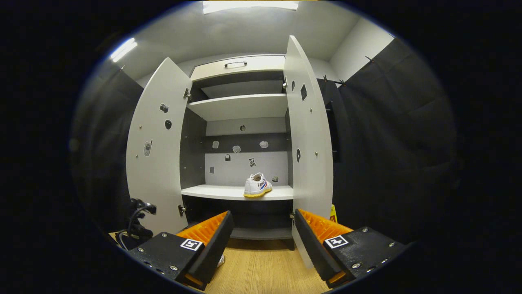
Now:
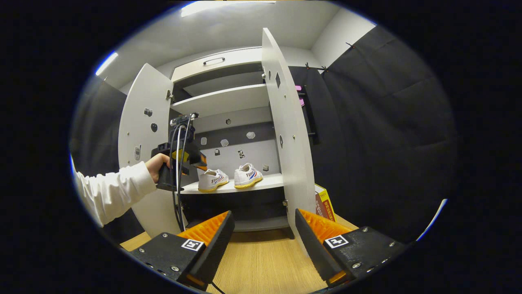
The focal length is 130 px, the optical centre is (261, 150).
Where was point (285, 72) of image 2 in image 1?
[313, 85]
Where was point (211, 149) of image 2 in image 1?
[221, 154]
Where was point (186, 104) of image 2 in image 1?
[203, 105]
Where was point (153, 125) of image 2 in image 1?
[167, 122]
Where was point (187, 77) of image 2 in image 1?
[207, 78]
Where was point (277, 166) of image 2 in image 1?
[286, 178]
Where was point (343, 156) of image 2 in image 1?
[352, 172]
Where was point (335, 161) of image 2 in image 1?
[344, 177]
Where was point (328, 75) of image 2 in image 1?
[344, 90]
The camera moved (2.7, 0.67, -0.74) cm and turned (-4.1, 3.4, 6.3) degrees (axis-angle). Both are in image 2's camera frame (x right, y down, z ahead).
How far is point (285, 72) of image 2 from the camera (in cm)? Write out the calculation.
Match in image 1: (313, 85)
Lens distortion: too large to triangulate
Depth by eye ≈ 22.2 cm
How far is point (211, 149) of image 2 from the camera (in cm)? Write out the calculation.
Match in image 1: (221, 154)
Lens distortion: small
Without the rotation = (221, 154) rotated by (4.1, -3.4, -6.3) degrees = (213, 150)
Parallax in x = 213 - 211 = 2 px, too small to triangulate
Depth by eye ≈ 74.7 cm
